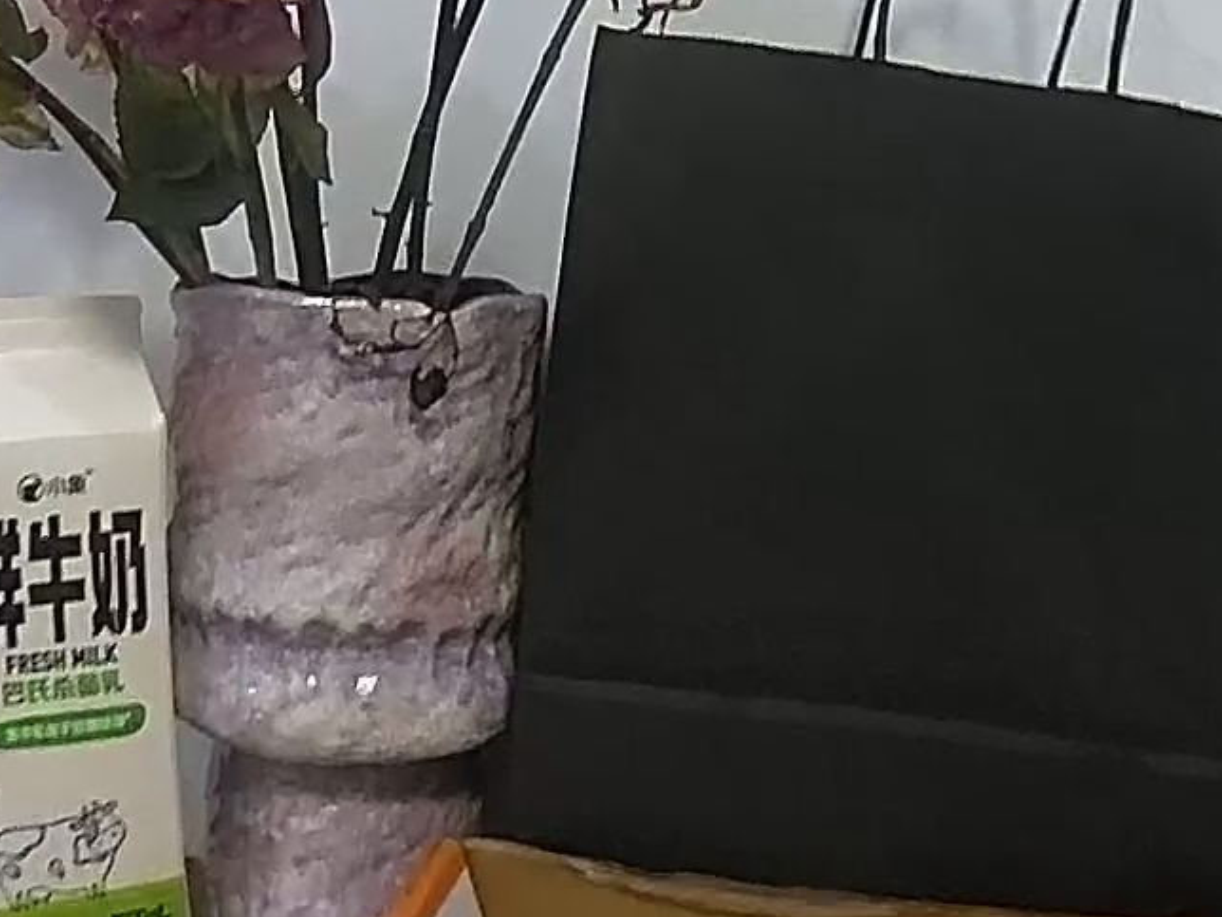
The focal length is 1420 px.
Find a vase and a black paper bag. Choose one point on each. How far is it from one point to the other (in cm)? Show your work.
Vase: pixel (350, 435), depth ≈ 40.6 cm
Black paper bag: pixel (951, 428), depth ≈ 41.8 cm
Offset in the image plane ≈ 17.9 cm
Depth offset = 41.8 − 40.6 = 1.2 cm
Total distance = √(offset in the image plane² + depth offset²) = √(17.9² + 1.2²) = 17.9 cm
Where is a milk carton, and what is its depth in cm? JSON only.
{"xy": [44, 401], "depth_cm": 38.2}
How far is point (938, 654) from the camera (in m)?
0.436
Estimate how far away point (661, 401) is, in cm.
42.0
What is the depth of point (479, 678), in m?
0.451
